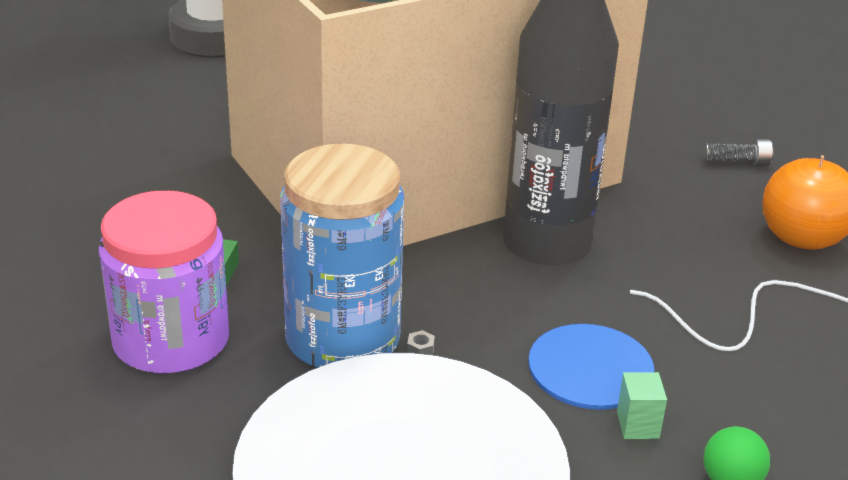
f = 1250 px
The camera depth at the jar located at (164,281) is 85.5 cm.
The camera depth at the bolt located at (742,152) is 116.8 cm.
The camera depth at the surface at (774,208) is 104.3 cm.
The camera depth at the coaster located at (586,364) is 92.7 cm.
The camera depth at the surface at (549,406) is 89.3 cm.
The camera depth at the surface at (631,289) is 101.2 cm.
